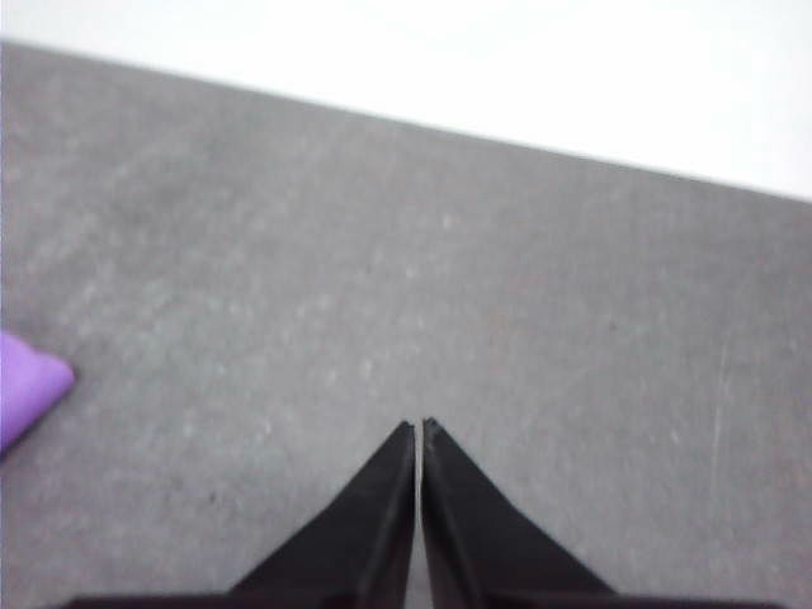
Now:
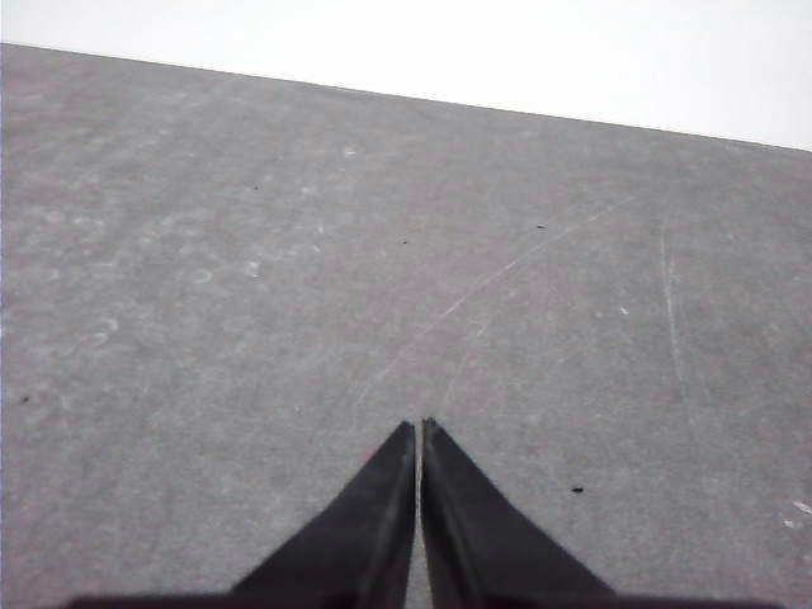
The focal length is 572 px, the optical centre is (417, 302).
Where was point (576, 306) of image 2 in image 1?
[632, 427]
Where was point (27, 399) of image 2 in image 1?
[214, 495]
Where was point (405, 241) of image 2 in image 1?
[491, 341]
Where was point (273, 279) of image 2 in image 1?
[383, 382]
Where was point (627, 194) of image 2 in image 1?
[702, 285]
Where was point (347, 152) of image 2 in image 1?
[446, 222]
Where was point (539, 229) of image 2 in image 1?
[612, 328]
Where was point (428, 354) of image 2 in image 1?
[502, 473]
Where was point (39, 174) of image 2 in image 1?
[197, 250]
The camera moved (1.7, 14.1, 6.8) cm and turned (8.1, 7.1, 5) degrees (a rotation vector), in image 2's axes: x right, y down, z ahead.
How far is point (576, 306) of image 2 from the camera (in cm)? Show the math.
Same point in image 1: (632, 427)
Lens distortion: small
With the camera's turn undone = (632, 427) rotated by (-8.1, -7.1, -5) degrees = (574, 492)
Parallax in y = 492 - 306 = 186 px
Pixels from centre = 492 - 302 = 190 px
Depth = (focal length × move down - pixels from centre × move ahead) / parallax = (572 × 14.1 - 190 × 6.8) / 186 = (8065.2 - 1292) / 186 = 6773.2 / 186 = 36.4 cm
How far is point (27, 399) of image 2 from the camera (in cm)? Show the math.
Same point in image 1: (214, 495)
Lens distortion: small
With the camera's turn undone = (214, 495) rotated by (-8.1, -7.1, -5) degrees = (137, 627)
Parallax in y = 627 - 399 = 228 px
Pixels from centre = 627 - 302 = 325 px
Depth = (focal length × move down - pixels from centre × move ahead) / parallax = (572 × 14.1 - 325 × 6.8) / 228 = (8065.2 - 2210) / 228 = 5855.2 / 228 = 25.7 cm
